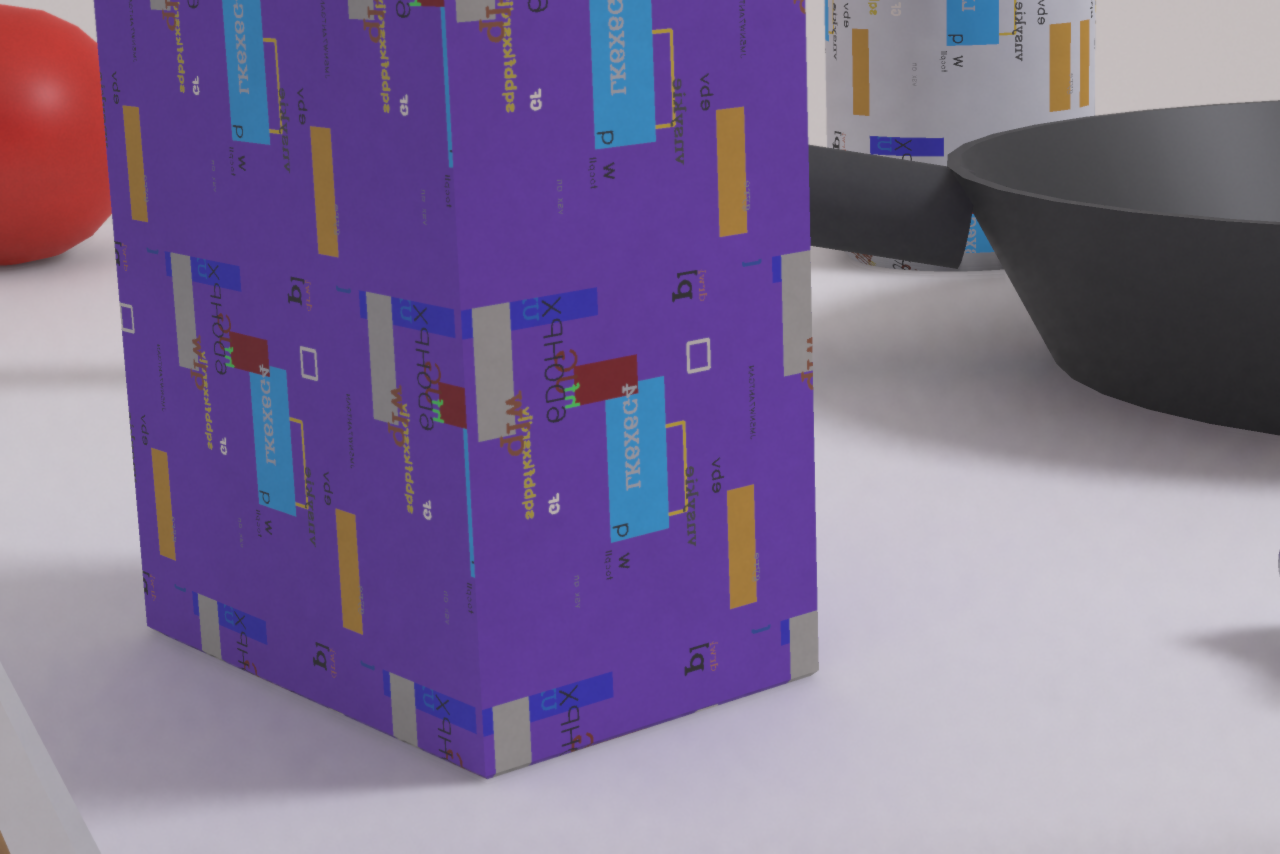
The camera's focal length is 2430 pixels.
What's the z-distance of point (355, 436) from the camera? (Unit: inches)
approximately 12.5 inches

distance from point (355, 436) to point (825, 252)? (Unit: inches)
approximately 15.9 inches

Could you estimate how far point (817, 218) is from the camera? (Unit: inches)
approximately 20.8 inches

Estimate depth: point (729, 310). (Unit: inches)
approximately 12.6 inches

Give me the direct distance from point (732, 659) to point (895, 59). (Unit: inches)
approximately 13.9 inches

